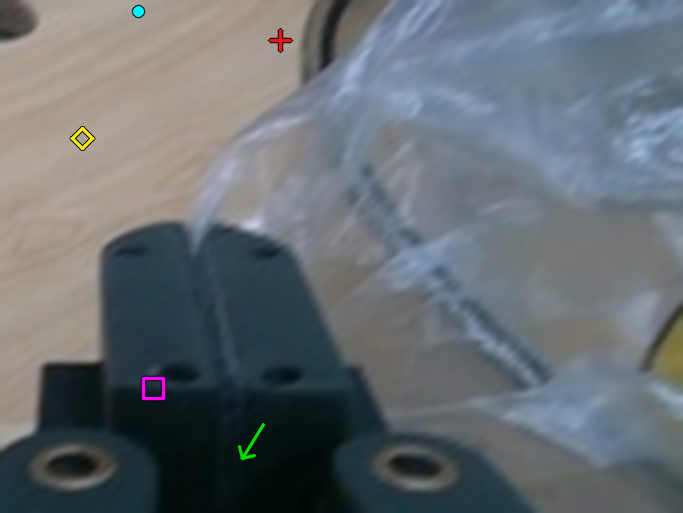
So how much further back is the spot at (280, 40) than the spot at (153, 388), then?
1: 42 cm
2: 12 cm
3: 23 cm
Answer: 1: 42 cm
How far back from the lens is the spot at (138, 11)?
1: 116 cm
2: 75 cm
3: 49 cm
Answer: 3: 49 cm
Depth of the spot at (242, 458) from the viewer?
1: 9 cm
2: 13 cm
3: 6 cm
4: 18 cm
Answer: 1: 9 cm
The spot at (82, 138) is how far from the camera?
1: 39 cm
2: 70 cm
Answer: 1: 39 cm
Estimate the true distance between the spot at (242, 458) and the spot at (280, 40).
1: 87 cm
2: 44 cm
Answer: 2: 44 cm
